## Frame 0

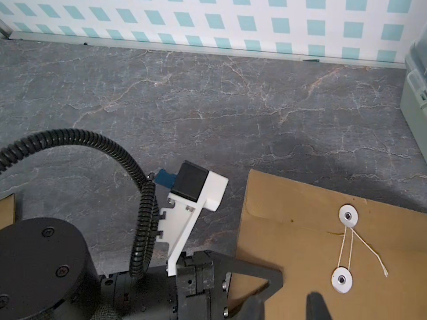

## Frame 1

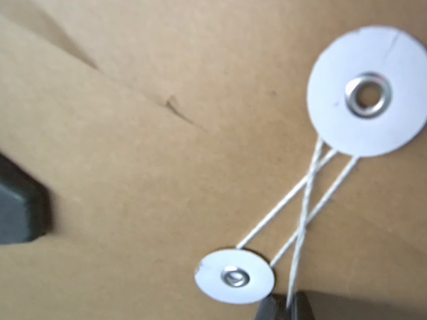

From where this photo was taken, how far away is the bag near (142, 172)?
~81 mm
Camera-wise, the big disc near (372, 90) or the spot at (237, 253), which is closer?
The big disc near (372, 90)
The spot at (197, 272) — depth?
~91 mm
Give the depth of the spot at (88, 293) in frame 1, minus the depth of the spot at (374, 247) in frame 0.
-200 mm
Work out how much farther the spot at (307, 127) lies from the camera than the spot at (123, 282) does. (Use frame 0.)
~179 mm
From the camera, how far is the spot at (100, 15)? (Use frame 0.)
~639 mm
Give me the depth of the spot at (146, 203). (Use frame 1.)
~87 mm
